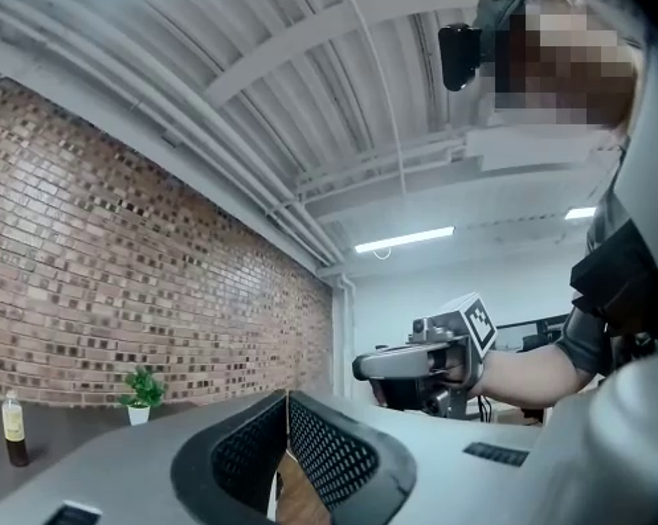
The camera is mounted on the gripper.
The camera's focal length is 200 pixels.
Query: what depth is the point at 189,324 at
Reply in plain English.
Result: Along the camera's viewing axis, the point at 189,324 is 112 centimeters out.
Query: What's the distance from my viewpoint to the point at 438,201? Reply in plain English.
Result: In camera coordinates, the point at 438,201 has a depth of 254 centimeters.
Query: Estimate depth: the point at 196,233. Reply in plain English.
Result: From where the picture was taken, the point at 196,233 is about 133 centimeters away.
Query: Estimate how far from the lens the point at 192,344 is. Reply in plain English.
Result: Judging by eye, the point at 192,344 is 110 centimeters from the camera.
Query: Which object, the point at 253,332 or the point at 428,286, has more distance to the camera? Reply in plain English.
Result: Between the point at 428,286 and the point at 253,332, the one that lies farther from the camera is the point at 428,286.
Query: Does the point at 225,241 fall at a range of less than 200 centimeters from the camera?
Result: Yes.
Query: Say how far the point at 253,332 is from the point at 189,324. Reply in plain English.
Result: The vector from the point at 253,332 to the point at 189,324 has a length of 69 centimeters.
